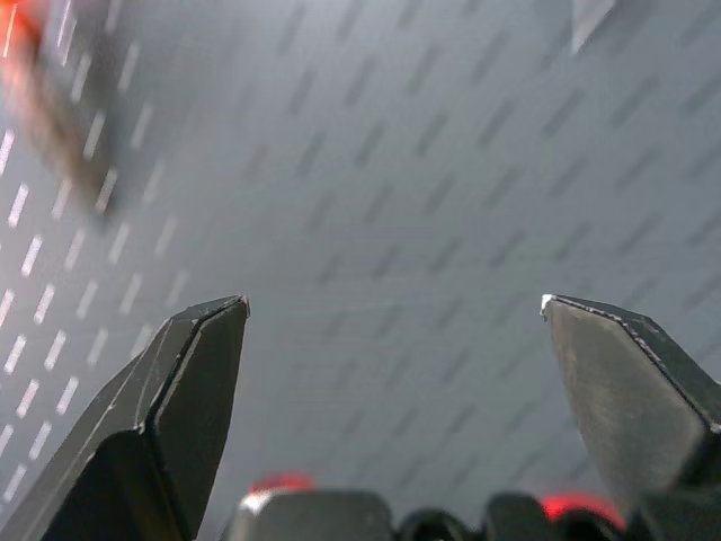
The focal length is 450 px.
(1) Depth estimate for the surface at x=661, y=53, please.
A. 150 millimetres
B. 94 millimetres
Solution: A.
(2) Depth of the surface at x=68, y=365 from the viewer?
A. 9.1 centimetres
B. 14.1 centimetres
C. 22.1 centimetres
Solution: C.
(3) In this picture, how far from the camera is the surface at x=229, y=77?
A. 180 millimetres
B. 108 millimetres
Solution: A.
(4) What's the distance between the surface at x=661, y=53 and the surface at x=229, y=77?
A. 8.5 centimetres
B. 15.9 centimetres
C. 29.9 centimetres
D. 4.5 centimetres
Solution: B.
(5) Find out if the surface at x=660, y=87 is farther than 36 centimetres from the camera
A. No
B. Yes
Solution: A.
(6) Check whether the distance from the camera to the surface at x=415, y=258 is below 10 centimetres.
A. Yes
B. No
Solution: B.
